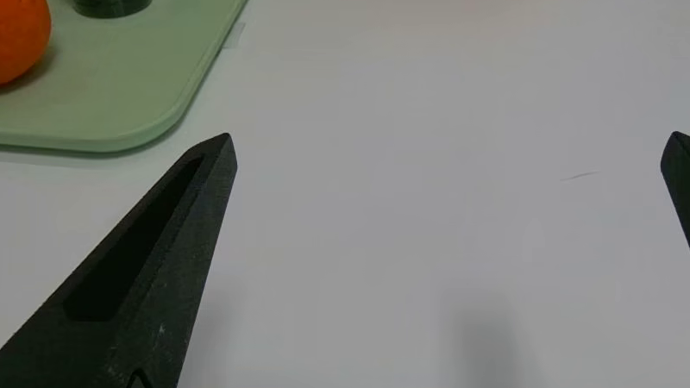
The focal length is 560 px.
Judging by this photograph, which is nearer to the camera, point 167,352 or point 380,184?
point 167,352

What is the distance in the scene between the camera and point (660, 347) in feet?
0.65

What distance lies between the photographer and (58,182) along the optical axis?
0.837 ft

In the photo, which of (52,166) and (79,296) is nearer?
(79,296)

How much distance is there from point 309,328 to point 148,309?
12.8 centimetres

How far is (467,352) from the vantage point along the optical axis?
19.7cm

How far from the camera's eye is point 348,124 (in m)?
0.29

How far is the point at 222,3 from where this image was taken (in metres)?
0.37

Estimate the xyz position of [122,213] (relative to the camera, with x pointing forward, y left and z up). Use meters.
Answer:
(0.242, 0.091, -0.008)

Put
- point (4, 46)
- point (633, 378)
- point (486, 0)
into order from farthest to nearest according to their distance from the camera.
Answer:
point (486, 0) → point (4, 46) → point (633, 378)

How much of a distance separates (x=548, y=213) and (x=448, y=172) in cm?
5.0

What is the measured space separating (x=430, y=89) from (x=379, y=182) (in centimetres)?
8.1

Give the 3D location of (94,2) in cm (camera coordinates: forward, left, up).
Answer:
(34.4, 14.8, 11.5)

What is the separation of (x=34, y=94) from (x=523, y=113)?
253 millimetres

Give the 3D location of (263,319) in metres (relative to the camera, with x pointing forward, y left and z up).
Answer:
(0.207, 0.029, -0.045)

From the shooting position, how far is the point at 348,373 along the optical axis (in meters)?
0.19

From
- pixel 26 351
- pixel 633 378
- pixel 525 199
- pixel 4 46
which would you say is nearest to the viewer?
pixel 26 351

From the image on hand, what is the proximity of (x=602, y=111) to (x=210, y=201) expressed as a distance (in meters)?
0.26

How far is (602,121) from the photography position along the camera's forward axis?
0.29m

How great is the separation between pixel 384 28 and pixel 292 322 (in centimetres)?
21.8

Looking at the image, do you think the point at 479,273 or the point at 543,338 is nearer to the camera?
the point at 543,338

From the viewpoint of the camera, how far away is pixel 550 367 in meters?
0.19

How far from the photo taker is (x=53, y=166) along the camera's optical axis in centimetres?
26.2
